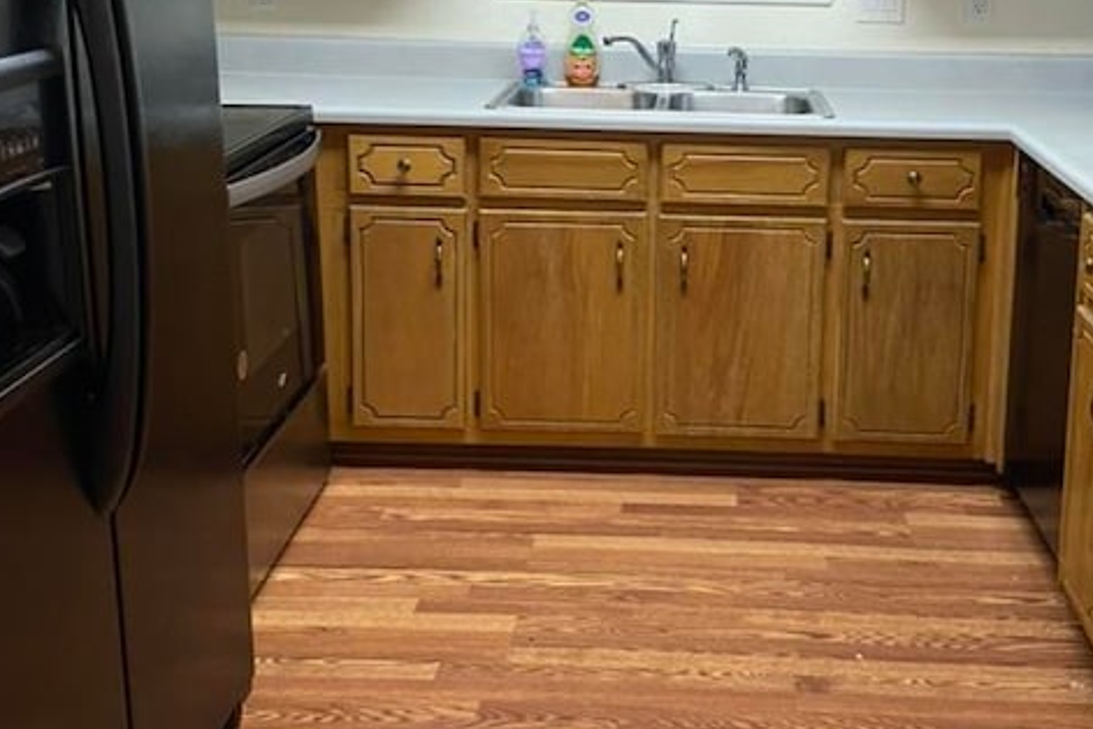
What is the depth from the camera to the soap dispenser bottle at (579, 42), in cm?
374.2
